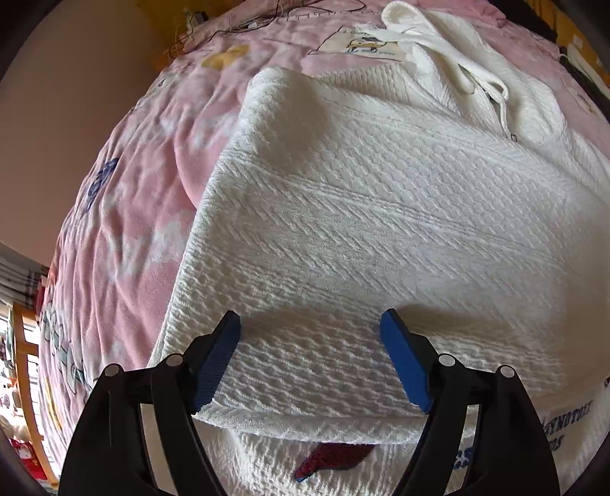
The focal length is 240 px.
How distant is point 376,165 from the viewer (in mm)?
138

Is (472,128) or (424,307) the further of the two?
(472,128)

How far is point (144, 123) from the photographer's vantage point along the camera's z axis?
30.5 centimetres

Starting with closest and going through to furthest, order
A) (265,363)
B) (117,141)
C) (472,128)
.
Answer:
(265,363) → (472,128) → (117,141)

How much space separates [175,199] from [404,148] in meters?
0.206

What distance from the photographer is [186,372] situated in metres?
0.066

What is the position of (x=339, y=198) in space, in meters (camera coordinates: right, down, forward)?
(0.020, -0.031, 0.135)

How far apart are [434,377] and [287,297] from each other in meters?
0.079

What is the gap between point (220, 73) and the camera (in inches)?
11.82

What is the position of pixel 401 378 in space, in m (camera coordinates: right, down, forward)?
(0.038, 0.052, 0.079)

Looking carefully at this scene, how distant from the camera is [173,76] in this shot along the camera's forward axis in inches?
15.25

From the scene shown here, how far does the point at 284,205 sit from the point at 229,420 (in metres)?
0.123

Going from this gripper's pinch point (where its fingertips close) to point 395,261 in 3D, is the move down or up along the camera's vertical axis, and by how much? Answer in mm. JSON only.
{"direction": "up", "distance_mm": 29}

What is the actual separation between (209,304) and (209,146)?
17.5cm

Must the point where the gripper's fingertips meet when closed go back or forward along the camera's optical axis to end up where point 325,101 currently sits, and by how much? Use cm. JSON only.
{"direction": "forward", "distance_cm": 3.1}

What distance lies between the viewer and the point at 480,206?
4.55 inches

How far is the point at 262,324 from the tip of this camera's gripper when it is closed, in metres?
0.028

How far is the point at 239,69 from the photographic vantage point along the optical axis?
28.7 cm

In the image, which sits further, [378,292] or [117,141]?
[117,141]

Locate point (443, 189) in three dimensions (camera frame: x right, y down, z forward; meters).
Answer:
(0.086, -0.039, 0.126)

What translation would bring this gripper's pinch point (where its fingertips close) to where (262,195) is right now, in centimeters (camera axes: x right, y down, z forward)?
(-2.6, -6.9, 0.7)

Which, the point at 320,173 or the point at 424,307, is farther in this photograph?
the point at 320,173

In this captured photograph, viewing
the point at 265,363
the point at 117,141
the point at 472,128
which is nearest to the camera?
the point at 265,363

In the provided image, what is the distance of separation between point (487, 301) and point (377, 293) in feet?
0.214

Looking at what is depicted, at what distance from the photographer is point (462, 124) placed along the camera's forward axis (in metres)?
0.140

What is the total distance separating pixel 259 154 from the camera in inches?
5.65

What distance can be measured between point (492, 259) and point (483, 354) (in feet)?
0.177
